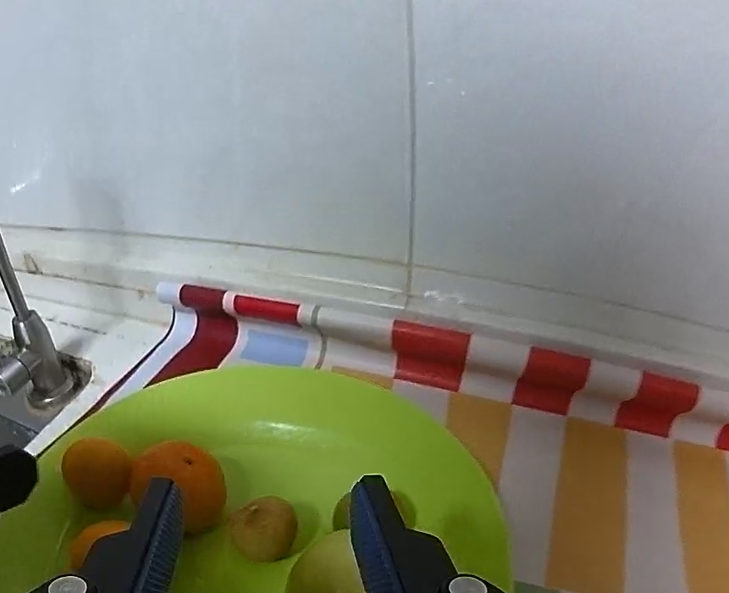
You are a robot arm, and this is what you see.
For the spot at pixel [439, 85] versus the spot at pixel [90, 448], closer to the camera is the spot at pixel [90, 448].
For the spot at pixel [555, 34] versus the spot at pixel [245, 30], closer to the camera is the spot at pixel [555, 34].
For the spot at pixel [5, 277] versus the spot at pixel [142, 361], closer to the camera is the spot at pixel [5, 277].
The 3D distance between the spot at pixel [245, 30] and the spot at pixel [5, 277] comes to 20 cm.
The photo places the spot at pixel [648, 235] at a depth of 24 cm.
